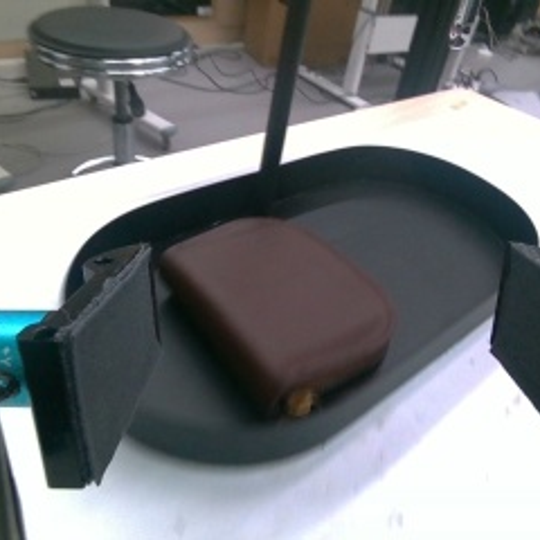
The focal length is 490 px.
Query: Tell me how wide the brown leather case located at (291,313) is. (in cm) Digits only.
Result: 8.0
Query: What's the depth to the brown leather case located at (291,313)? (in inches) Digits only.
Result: 8.4
